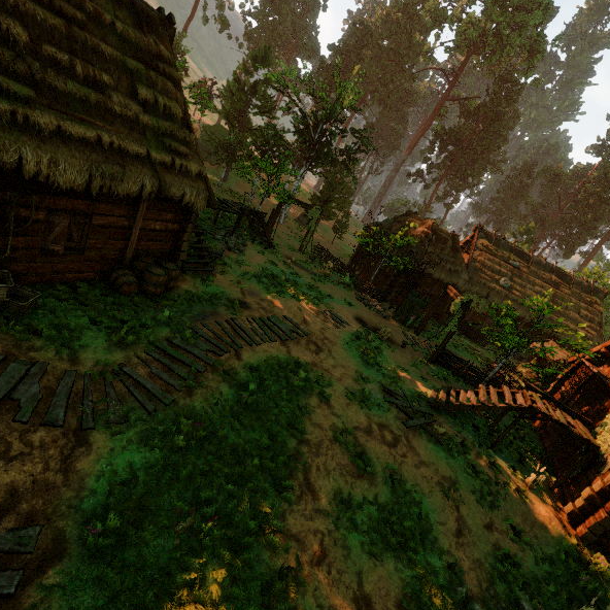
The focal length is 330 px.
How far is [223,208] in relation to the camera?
56.2 feet

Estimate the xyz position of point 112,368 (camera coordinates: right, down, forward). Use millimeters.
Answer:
(-4378, 1446, 7410)

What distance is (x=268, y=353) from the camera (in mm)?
10967

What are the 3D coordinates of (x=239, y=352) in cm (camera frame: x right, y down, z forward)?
(-205, 150, 1025)

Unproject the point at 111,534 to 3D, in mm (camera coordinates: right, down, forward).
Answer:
(-2971, 3525, 4986)

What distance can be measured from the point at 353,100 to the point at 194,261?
24039mm

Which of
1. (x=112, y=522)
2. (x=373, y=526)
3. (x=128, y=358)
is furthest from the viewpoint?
(x=128, y=358)

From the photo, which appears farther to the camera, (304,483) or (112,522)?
(304,483)

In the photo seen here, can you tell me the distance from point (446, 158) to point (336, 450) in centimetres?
6168

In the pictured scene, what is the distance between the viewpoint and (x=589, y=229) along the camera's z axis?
53347 mm

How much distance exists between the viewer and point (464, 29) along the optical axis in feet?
143

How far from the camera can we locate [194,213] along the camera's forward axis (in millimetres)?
11387

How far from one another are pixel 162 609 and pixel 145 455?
2331 millimetres

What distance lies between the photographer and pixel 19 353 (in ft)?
21.7

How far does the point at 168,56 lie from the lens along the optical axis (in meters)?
10.9

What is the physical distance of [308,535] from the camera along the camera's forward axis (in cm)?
647

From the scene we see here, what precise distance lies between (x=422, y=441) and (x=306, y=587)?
6.23 meters

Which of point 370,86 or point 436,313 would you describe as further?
point 370,86

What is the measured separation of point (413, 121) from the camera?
75466mm

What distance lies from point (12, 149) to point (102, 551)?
24.4ft

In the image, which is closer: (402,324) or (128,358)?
(128,358)

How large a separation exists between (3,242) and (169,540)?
7411 mm

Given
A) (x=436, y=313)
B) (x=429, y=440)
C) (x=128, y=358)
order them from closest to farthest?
(x=128, y=358) → (x=429, y=440) → (x=436, y=313)
